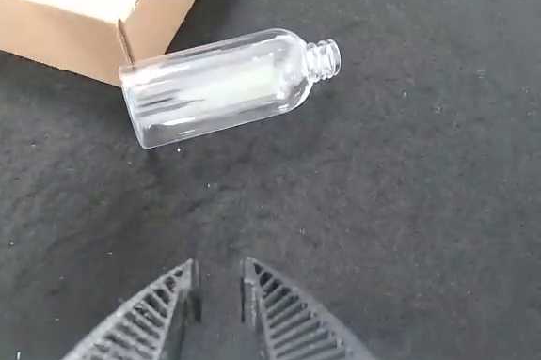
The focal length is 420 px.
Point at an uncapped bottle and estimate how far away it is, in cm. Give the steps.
Pixel: (221, 84)
Edge pixels: (128, 108), (340, 56)
Size in pixels = sqrt((340 - 128)^2 + (108 - 56)^2) = 218 px
True size ≈ 11.1 cm
Depth = focal length * true size / size in pixels = 420 * 11.1 / 218 = 21.4 cm
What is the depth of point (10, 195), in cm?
22.0
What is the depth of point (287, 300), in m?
0.12
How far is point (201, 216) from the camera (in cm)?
21.5
